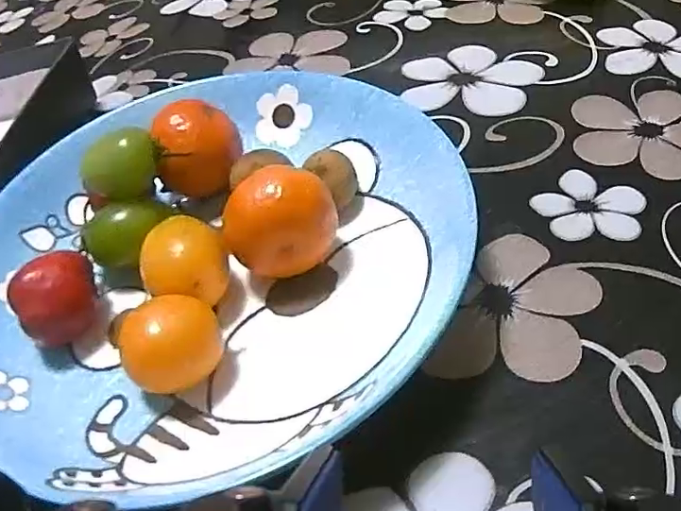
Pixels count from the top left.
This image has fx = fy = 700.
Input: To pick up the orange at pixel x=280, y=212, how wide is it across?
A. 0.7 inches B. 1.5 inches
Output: B
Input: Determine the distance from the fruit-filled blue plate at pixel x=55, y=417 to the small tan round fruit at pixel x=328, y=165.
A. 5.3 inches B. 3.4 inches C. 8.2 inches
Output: A
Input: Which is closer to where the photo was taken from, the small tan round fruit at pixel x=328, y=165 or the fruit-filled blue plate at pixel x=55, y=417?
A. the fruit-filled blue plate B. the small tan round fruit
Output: A
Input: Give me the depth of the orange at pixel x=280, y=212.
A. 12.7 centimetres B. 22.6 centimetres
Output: B
